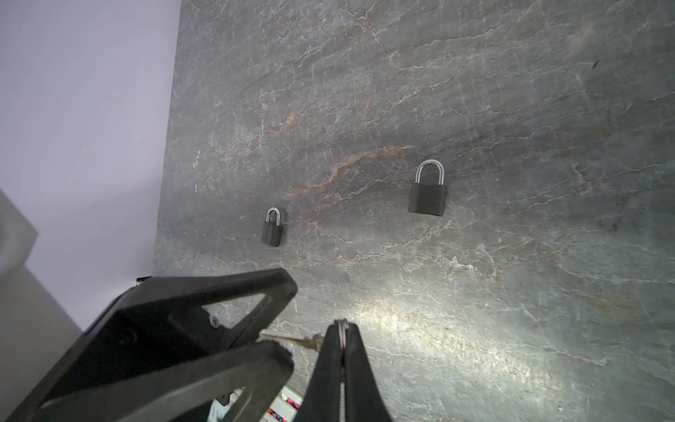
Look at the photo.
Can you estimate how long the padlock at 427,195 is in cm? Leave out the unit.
5.2

